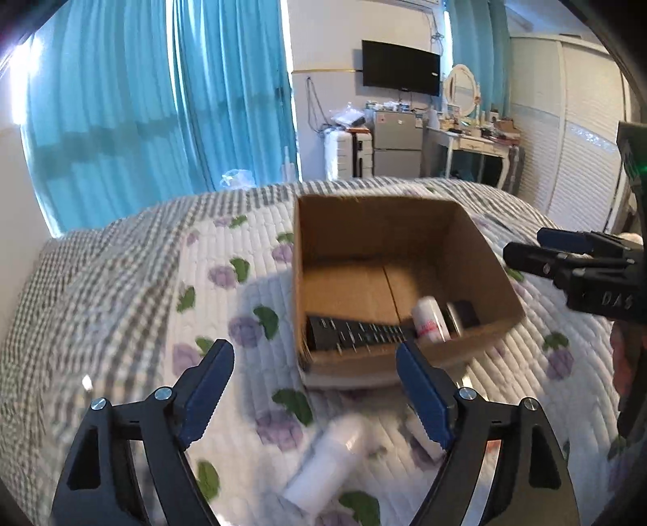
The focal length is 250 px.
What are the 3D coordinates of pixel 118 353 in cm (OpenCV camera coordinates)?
(-18.0, 7.0, 16.8)

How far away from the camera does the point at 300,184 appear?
0.532 m

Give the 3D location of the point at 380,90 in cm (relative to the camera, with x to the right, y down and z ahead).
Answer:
(54.6, -154.1, 158.5)

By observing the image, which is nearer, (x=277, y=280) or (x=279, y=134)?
(x=277, y=280)

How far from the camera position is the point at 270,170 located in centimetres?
205.9

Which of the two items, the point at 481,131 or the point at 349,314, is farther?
the point at 481,131

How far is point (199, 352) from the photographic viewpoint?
0.230m

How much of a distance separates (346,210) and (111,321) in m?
0.300

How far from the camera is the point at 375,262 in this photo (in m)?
0.351

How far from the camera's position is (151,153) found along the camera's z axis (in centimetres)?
115.0

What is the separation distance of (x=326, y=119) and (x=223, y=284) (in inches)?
76.51

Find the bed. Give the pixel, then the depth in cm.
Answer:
(121, 283), 28.1 cm

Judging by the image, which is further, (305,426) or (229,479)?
(305,426)

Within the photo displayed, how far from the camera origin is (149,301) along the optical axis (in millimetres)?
254

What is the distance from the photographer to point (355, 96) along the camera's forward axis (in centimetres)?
162.4

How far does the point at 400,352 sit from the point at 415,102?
2.352 meters

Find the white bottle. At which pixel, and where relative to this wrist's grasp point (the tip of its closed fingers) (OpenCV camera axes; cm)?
(328, 461), offset (1.1, 11.1, 2.6)

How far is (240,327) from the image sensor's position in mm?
276

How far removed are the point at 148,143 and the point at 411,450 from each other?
67.94 inches

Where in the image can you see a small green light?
[643,168]
